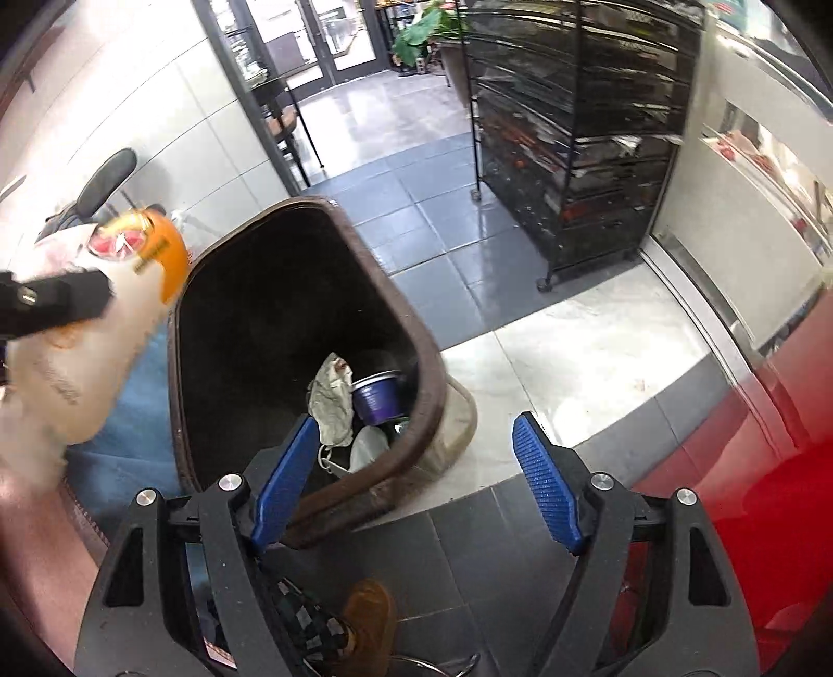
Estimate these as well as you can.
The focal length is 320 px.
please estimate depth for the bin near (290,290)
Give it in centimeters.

39.0 cm

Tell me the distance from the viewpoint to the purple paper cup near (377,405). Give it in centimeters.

43.2 cm

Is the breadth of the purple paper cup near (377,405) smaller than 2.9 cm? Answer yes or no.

no

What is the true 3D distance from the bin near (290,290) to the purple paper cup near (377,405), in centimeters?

19.4 cm

